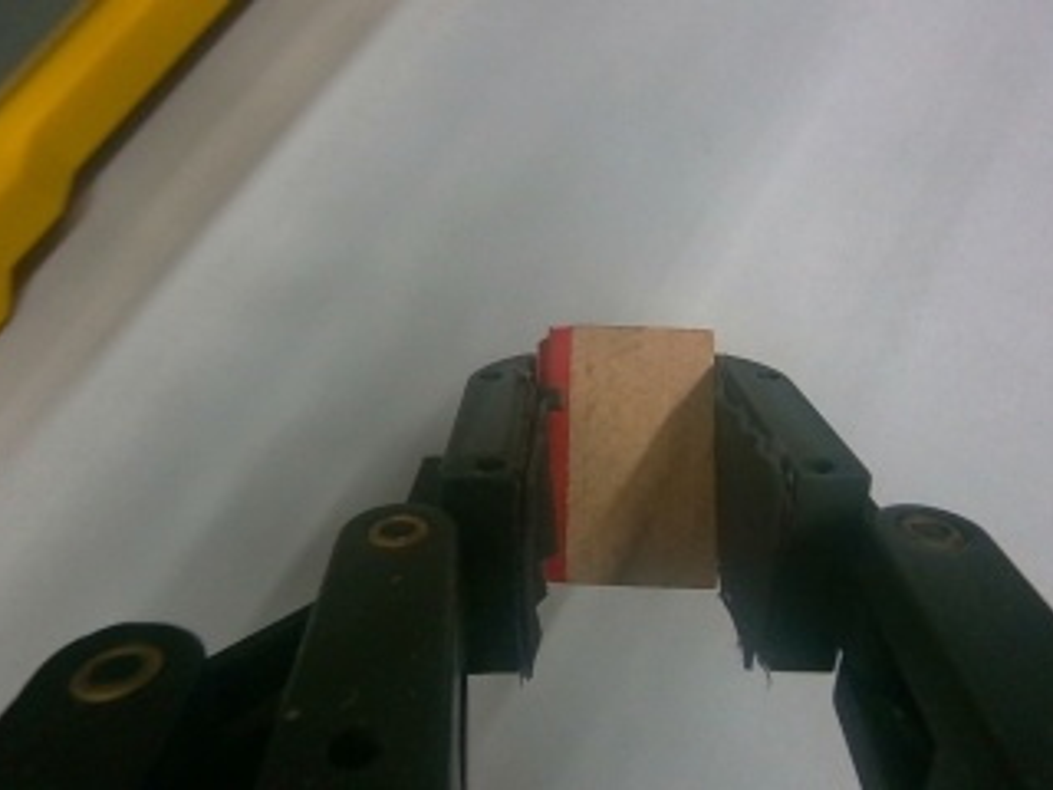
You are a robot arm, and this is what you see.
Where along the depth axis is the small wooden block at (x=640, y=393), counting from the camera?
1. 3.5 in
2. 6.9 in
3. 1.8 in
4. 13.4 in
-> 1
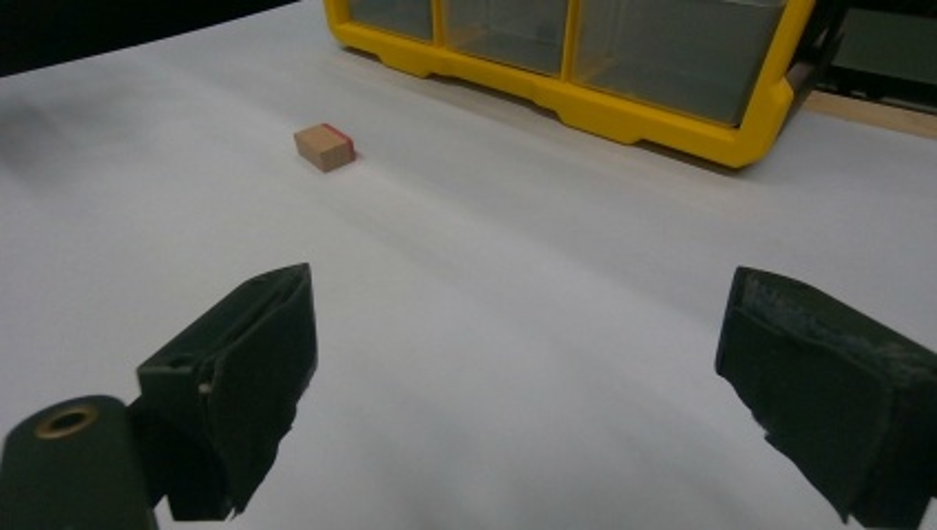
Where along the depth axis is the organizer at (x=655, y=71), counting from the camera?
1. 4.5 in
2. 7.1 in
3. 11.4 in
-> 3
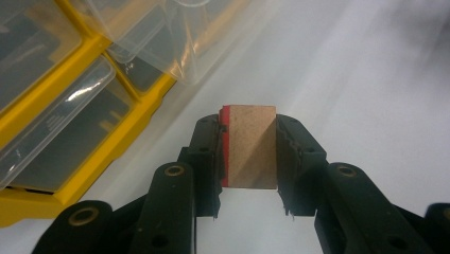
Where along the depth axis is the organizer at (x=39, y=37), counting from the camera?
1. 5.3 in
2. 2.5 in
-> 1
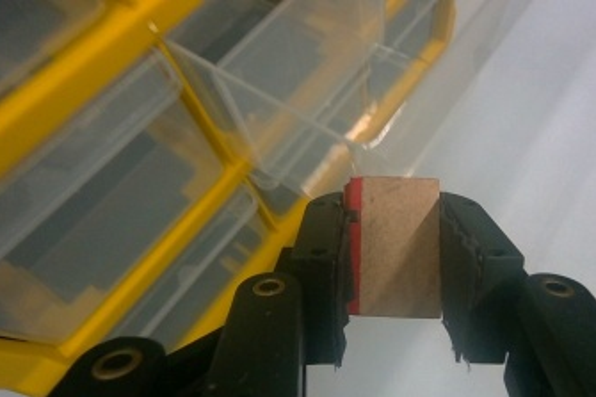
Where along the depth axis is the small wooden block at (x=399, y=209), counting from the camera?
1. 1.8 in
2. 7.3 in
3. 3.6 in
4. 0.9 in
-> 3
